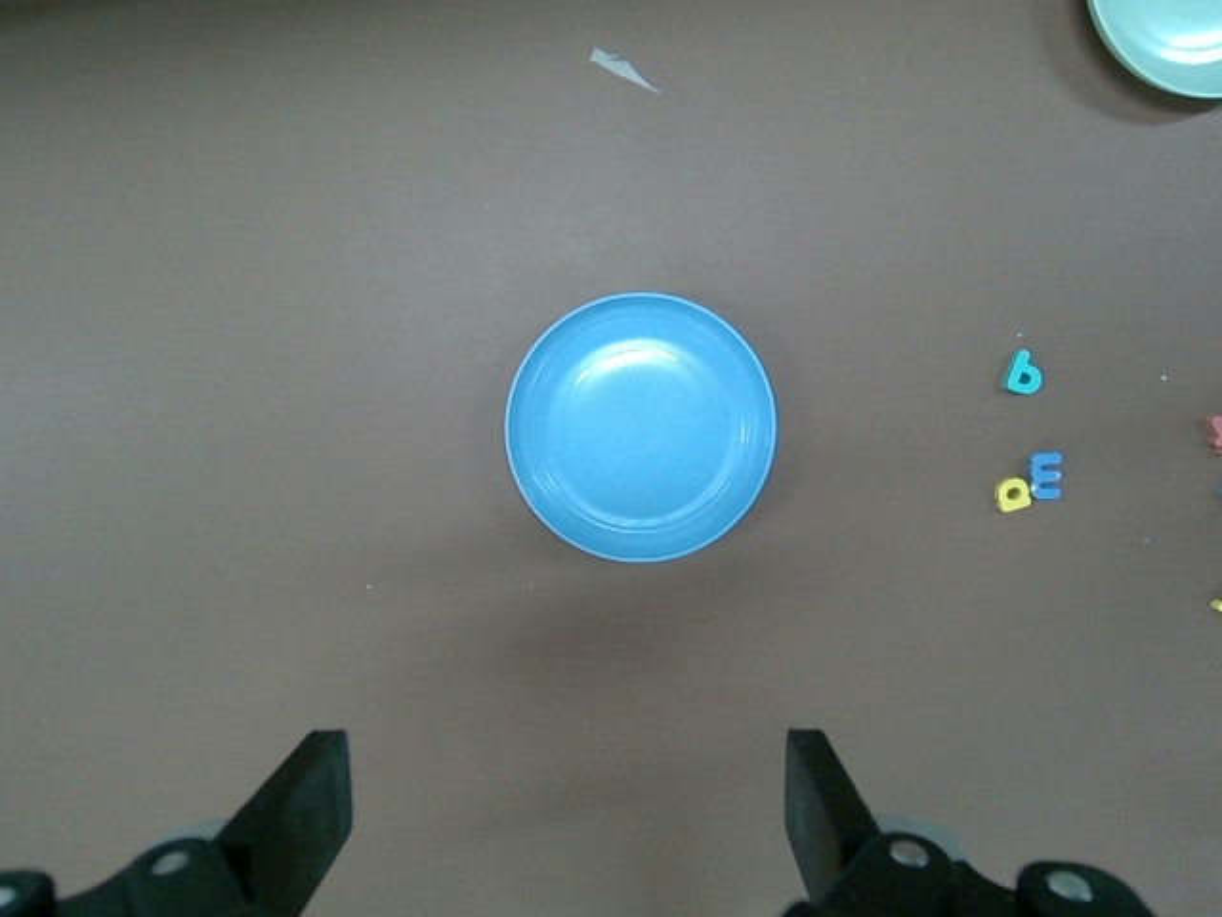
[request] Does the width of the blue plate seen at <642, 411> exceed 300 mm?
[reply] Nope.
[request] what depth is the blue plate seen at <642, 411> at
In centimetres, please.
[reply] About 56 cm.
